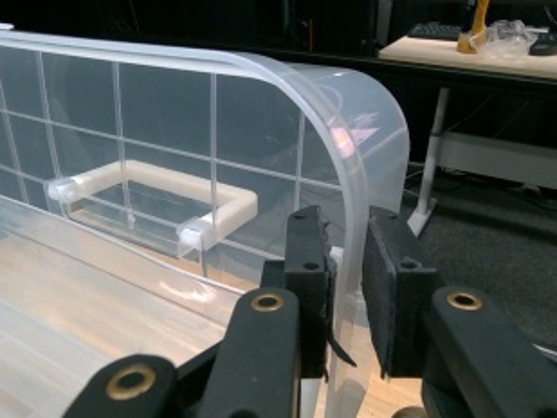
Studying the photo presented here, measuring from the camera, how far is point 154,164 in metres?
0.251

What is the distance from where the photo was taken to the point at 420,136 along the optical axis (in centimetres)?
177.3

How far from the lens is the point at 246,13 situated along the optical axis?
4.815 feet

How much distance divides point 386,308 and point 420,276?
1.0 cm

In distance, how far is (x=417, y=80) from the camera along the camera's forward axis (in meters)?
0.851

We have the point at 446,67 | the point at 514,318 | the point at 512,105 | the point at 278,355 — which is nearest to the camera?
the point at 278,355

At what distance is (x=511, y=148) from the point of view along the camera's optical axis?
4.273 feet

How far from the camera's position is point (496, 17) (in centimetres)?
108.2

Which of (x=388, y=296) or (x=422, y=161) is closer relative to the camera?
(x=388, y=296)

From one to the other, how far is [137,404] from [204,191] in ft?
0.626

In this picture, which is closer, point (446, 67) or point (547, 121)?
point (446, 67)

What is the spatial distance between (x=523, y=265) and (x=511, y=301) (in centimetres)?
20.1

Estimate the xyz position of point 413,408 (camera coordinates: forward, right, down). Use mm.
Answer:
(310, 111, 163)

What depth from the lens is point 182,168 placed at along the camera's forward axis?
0.241 m

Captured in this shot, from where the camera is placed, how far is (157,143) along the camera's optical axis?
0.241m

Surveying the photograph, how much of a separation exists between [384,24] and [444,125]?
18.64 inches

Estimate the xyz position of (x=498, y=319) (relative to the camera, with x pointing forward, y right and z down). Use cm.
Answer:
(6.5, 3.8, 1.9)
